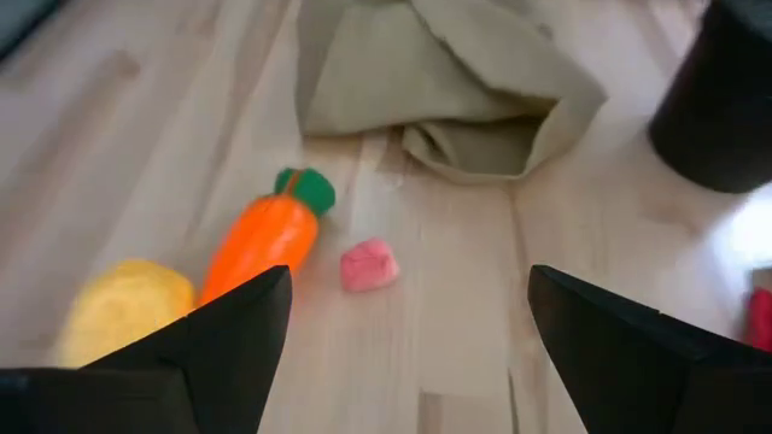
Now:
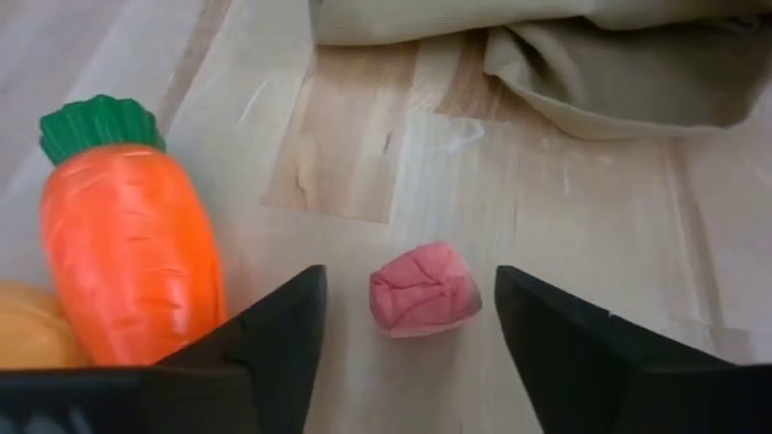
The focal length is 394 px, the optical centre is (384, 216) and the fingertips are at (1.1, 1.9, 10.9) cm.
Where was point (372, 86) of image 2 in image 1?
[337, 158]
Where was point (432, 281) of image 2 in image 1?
[372, 256]
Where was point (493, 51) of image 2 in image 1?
[407, 137]
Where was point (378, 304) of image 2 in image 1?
[345, 270]
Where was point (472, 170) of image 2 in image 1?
[396, 204]
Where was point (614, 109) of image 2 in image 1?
[471, 167]
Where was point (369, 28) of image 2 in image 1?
[335, 125]
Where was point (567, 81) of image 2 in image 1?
[447, 153]
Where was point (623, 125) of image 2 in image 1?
[474, 176]
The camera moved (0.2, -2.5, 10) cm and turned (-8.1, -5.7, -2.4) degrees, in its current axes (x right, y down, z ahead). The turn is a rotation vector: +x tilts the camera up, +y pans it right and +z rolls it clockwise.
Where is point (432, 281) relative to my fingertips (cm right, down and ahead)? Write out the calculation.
In image 1: (372, 256)
Lens distortion: small
With the camera's turn undone = (372, 256) rotated by (8.1, 5.7, 2.4) degrees = (411, 200)
Parallax in y = 200 − 281 = -81 px
Pixels from centre = 200 − 216 = -16 px
Depth = (focal length × move down − pixels from centre × move ahead) / parallax = (394 × (-2.5) − (-16) × 10) / (-81) = (-985 − (-160)) / (-81) = -825 / (-81) = 10.2 cm
Right of the camera = (x − centre x) × depth / focal length = (432 − 384) × 10.2 / 394 = 1.2 cm
Down from the camera = (y − centre y) × depth / focal length = (281 − 216) × 10.2 / 394 = 1.7 cm
From the fingertips = (right, down, depth) − fingertips = (1.2, 1.7, 10.2) − (1.1, 1.9, 10.9) = (0.1, -0.2, -0.7) cm
Between the fingers? yes
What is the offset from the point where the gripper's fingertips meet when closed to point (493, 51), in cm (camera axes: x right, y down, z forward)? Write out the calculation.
In image 1: (407, 137)
Lens distortion: small
With the camera's turn undone = (407, 137) rotated by (8.1, 5.7, 2.4) degrees = (453, 78)
Parallax in x = 453 − 493 = -40 px
Pixels from centre = 453 − 384 = 69 px
Depth = (focal length × move right − pixels from centre × move ahead) / parallax = (394 × 0.2 − 69 × 10) / (-40) = (78.8 − 690) / (-40) = -611.2 / (-40) = 15.3 cm
Right of the camera = (x − centre x) × depth / focal length = (493 − 384) × 15.3 / 394 = 4.2 cm
Down from the camera = (y − centre y) × depth / focal length = (51 − 216) × 15.3 / 394 = -6.4 cm
From the fingertips = (right, down, depth) − fingertips = (4.2, -6.4, 15.3) − (1.1, 1.9, 10.9) = (3.1, -8.3, 4.4) cm
Between the fingers? no
